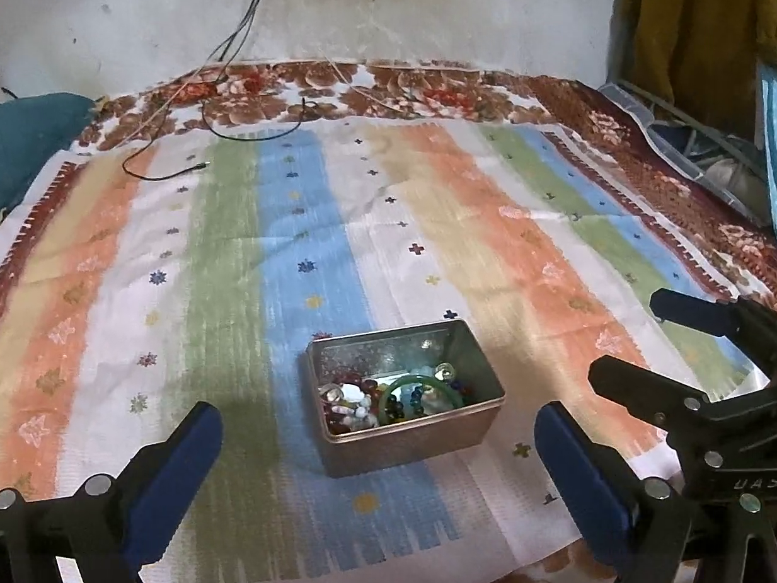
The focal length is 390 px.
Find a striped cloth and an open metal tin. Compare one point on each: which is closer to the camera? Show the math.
Striped cloth: at (246, 262), depth ≈ 45.9 cm
Open metal tin: at (476, 426), depth ≈ 28.9 cm
Depths: 28.9 < 45.9
Answer: open metal tin
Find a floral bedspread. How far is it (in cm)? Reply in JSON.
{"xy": [435, 86], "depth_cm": 94.8}
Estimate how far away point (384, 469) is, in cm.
29.4
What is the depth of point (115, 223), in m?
0.499
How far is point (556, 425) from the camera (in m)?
0.098
